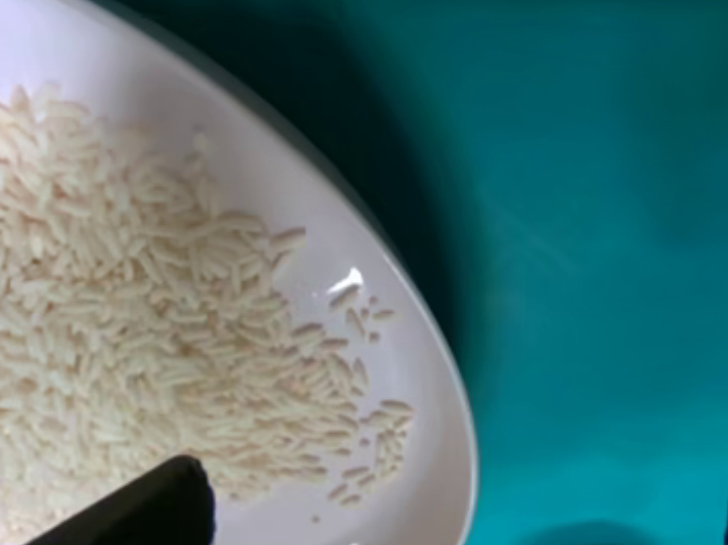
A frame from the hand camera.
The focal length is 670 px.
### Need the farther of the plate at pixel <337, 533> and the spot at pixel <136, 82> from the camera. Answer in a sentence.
The plate at pixel <337, 533> is farther.

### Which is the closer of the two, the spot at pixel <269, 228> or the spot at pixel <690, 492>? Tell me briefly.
Going with the spot at pixel <269, 228>.

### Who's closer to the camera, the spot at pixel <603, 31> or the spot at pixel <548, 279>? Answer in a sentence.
The spot at pixel <603, 31> is nearer.

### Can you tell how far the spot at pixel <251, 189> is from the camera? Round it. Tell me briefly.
Close to 11 cm.

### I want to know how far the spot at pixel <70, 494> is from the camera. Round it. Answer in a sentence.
It's 16 cm away.

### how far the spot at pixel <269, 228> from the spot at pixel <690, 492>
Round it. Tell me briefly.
Straight line: 11 cm.

